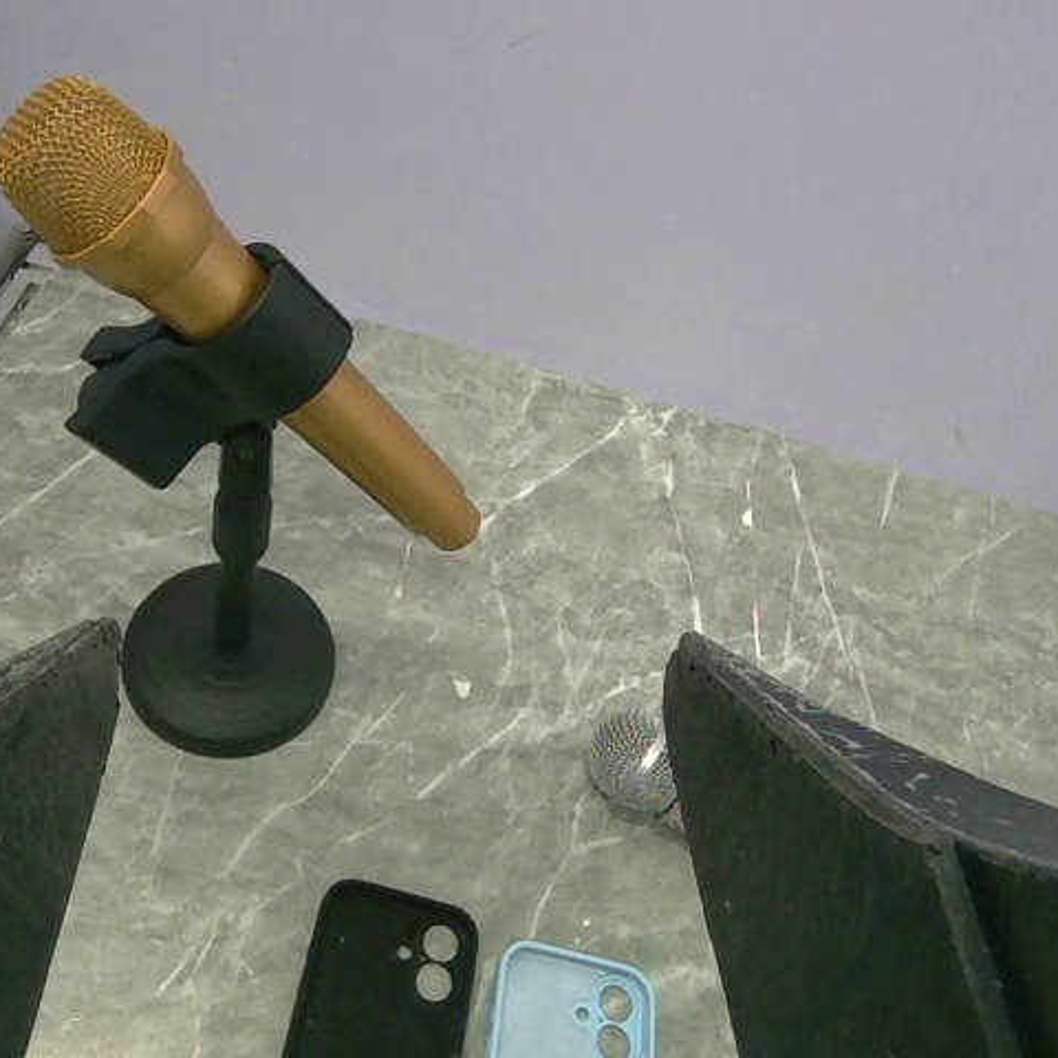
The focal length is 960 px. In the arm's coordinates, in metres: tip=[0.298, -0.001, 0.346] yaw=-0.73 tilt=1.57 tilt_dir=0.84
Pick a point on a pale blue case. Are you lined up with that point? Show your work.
Pale blue case: pixel (571, 1003)
Where the gripper would land, going straight down: (232, 1052)
Gap right in the image ≈ 0.152 m
Gap up in the image ≈ 0.027 m
Image right, in the arm's axes = (cos(yaw), sin(yaw)) = (cos(-0.73), sin(-0.73)) = (0.745, -0.667)
Image up, in the arm's axes = (-sin(yaw), cos(yaw)) = (0.667, 0.745)
Move = gap right * image right + gap up * image up = 0.152 * (0.745, -0.667) + 0.027 * (0.667, 0.745) = (0.131, -0.081) m
Goal = tip + move = (0.298, -0.001) + (0.131, -0.081) = (0.429, -0.082) m
Length of the move = sqrt(0.131^2 + (-0.081)^2) = 0.154 m
Lined up (within 0.02 m)? 0.154 >= 0.02, so no
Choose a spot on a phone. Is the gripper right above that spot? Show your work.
Phone: pixel (382, 992)
Where the gripper would land, going straight down: (232, 1052)
Gap right in the image ≈ 0.062 m
Gap up in the image ≈ 0.026 m
Image right, in the arm's axes = (cos(yaw), sin(yaw)) = (cos(-0.73), sin(-0.73)) = (0.745, -0.667)
Image up, in the arm's axes = (-sin(yaw), cos(yaw)) = (0.667, 0.745)
Move = gap right * image right + gap up * image up = 0.062 * (0.745, -0.667) + 0.026 * (0.667, 0.745) = (0.064, -0.022) m
Goal = tip + move = (0.298, -0.001) + (0.064, -0.022) = (0.362, -0.023) m
Length of the move = sqrt(0.064^2 + (-0.022)^2) = 0.068 m
Lined up (within 0.02 m)? 0.068 >= 0.02, so no
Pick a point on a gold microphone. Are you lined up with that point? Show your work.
Gold microphone: pixel (91, 175)
Where the gripper would land, going straight down: (232, 1052)
Gap right in the image ≈ -0.082 m
Gap up in the image ≈ 0.155 m
Image right, in the arm's axes = (cos(yaw), sin(yaw)) = (cos(-0.73), sin(-0.73)) = (0.745, -0.667)
Image up, in the arm's axes = (-sin(yaw), cos(yaw)) = (0.667, 0.745)
Move = gap right * image right + gap up * image up = -0.082 * (0.745, -0.667) + 0.155 * (0.667, 0.745) = (0.042, 0.170) m
Goal = tip + move = (0.298, -0.001) + (0.042, 0.170) = (0.340, 0.169) m
Length of the move = sqrt(0.042^2 + 0.170^2) = 0.175 m
Lined up (within 0.02 m)? 0.175 >= 0.02, so no
